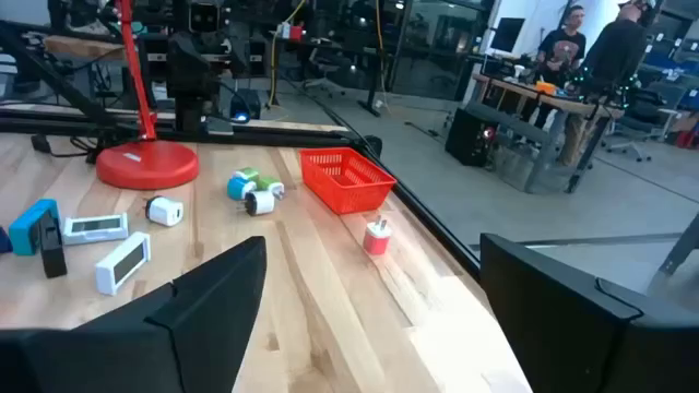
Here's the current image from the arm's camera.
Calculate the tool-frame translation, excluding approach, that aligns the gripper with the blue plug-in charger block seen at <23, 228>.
Left: 33.9 cm / down: 10.3 cm.
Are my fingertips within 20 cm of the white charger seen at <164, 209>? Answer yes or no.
No.
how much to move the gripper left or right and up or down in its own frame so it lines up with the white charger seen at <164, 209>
Left: 24.2 cm / down: 11.9 cm.
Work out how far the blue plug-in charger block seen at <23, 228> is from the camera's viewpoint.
35.7 cm.
